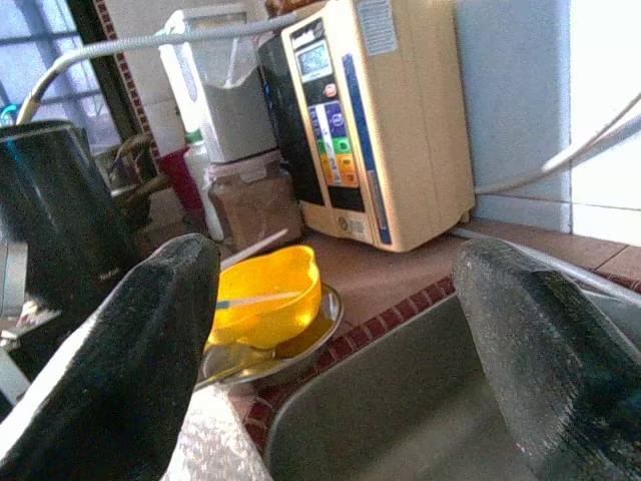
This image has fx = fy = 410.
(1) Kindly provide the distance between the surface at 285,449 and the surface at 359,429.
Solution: 3.4 inches
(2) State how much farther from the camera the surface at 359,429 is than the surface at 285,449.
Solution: 2.2 inches
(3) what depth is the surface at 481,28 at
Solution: 17.5 inches
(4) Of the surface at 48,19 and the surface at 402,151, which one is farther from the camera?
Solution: The surface at 48,19
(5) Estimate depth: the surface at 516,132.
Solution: 17.8 inches
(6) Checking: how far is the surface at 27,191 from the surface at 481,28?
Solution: 22.2 inches
